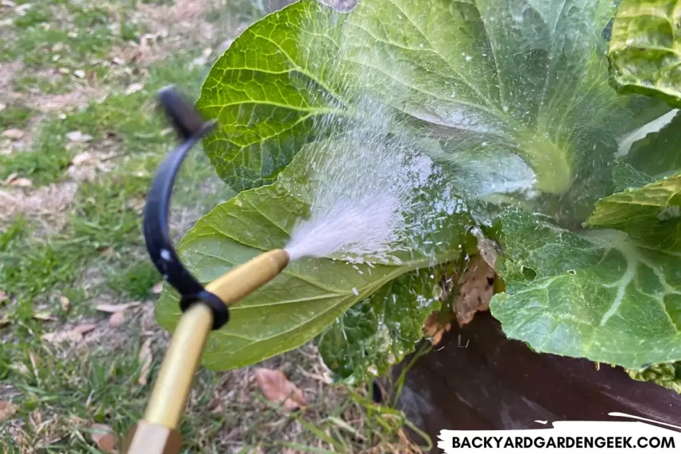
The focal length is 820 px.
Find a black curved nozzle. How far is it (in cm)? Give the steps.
Position in the image: (161, 207)
Opposite edges: (169, 86), (181, 309)
Size in pixels = sqrt((181 - 169)^2 + (309 - 86)^2) = 223 px
Real size: about 9.0 cm
Distance from the camera = focal length * real size / size in pixels = 820 * 9.0 / 223 = 33.1 cm
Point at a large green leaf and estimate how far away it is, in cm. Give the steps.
Position in the image: (304, 277)
Opposite edges: (157, 310), (464, 211)
Size in pixels = sqrt((464 - 157)^2 + (310 - 211)^2) = 323 px
Real size: about 19.0 cm
Distance from the camera = focal length * real size / size in pixels = 820 * 19.0 / 323 = 48.2 cm
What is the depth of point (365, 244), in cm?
48.0
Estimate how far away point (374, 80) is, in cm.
45.4
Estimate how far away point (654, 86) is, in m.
0.406
